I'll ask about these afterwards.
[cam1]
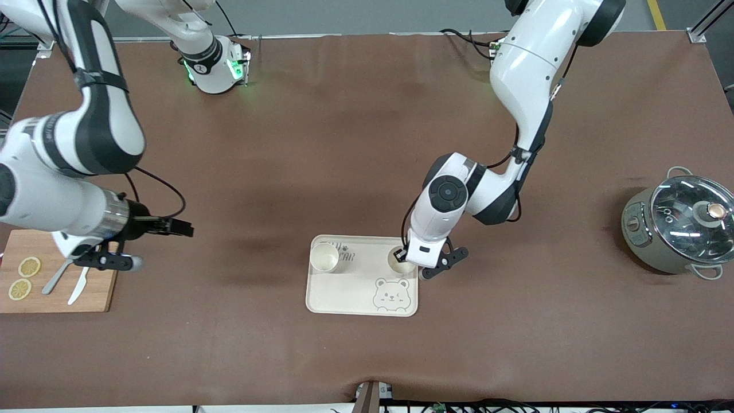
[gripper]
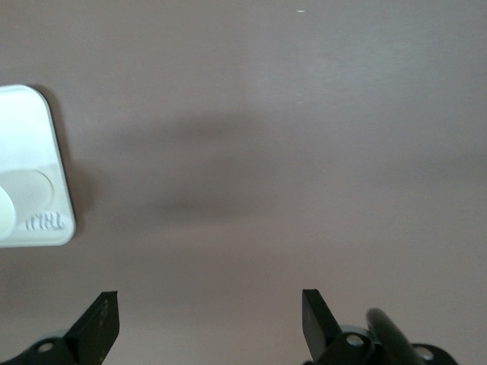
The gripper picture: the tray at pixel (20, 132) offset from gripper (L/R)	left by 0.27 m
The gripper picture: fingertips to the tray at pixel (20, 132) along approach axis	0.27 m
